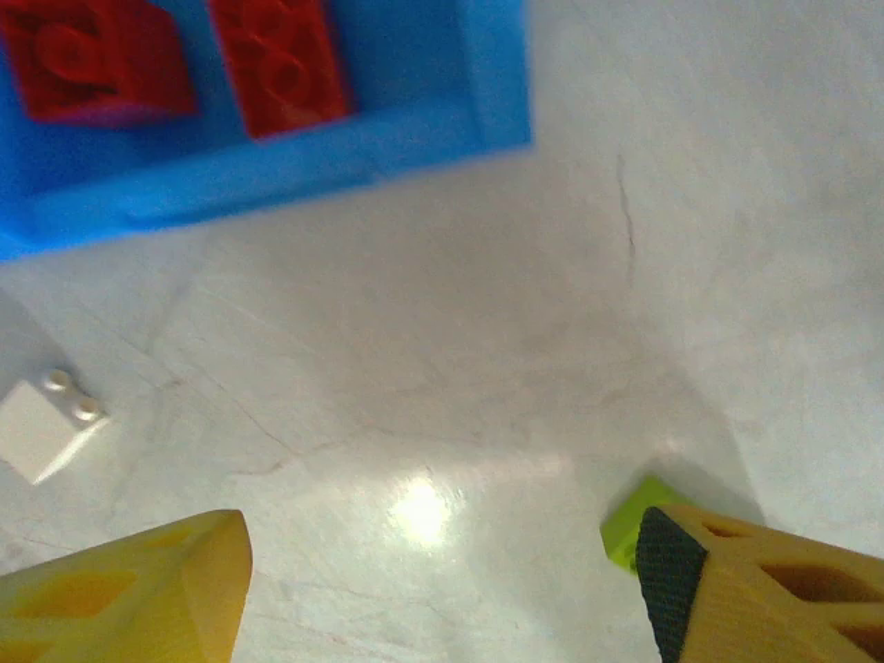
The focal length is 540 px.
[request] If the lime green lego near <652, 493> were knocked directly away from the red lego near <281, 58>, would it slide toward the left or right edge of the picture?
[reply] right
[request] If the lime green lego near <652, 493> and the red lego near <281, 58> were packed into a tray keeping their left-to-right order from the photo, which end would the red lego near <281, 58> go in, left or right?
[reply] left
